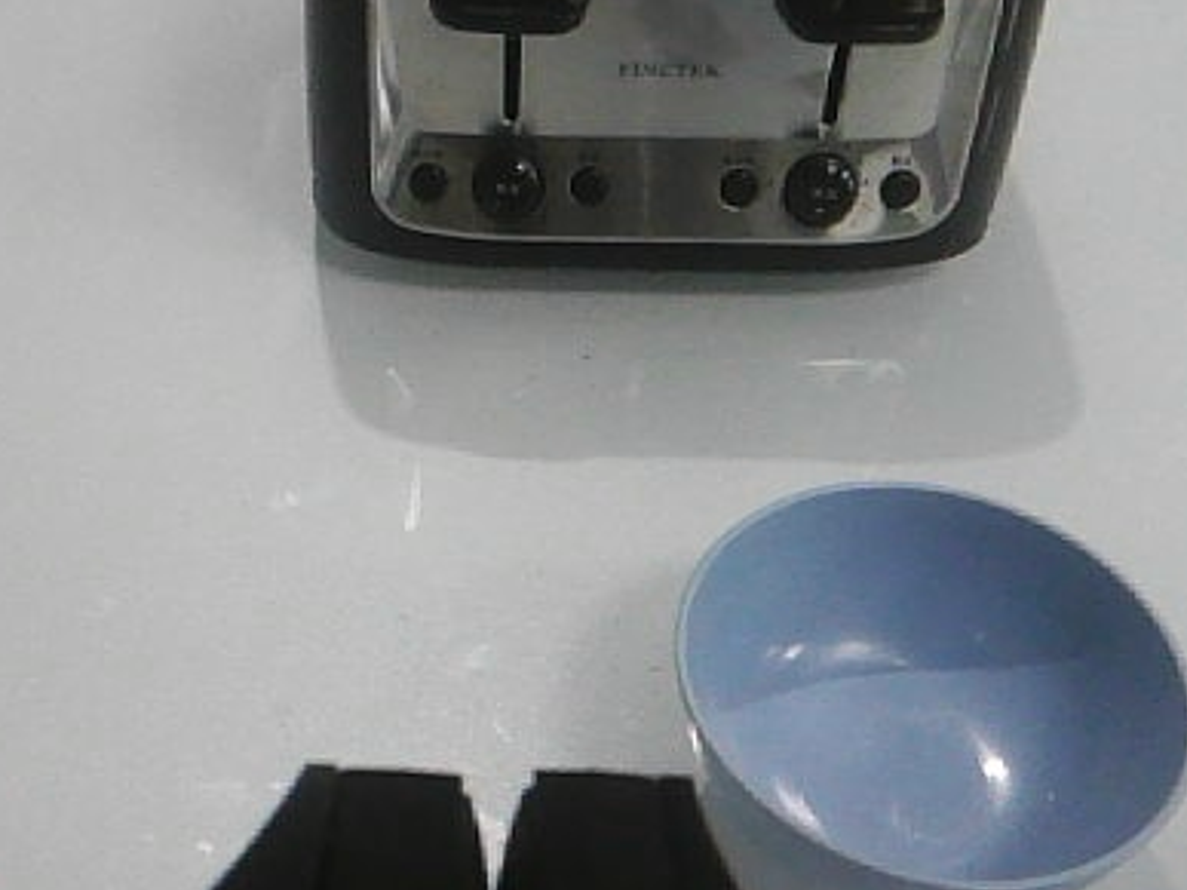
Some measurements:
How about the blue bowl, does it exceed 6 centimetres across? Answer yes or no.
yes

